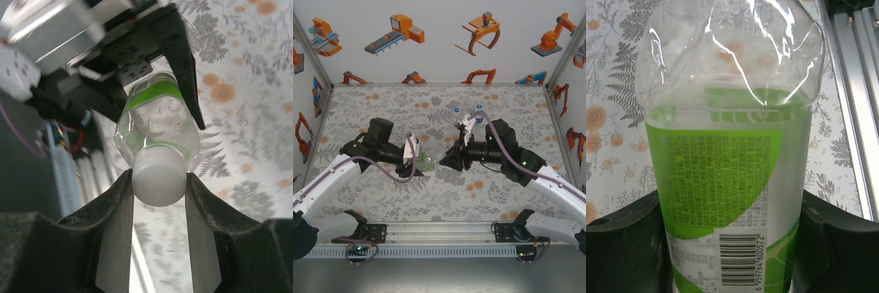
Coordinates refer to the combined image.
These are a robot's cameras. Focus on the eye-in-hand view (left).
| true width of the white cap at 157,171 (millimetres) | 30 |
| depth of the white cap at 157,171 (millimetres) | 132 |
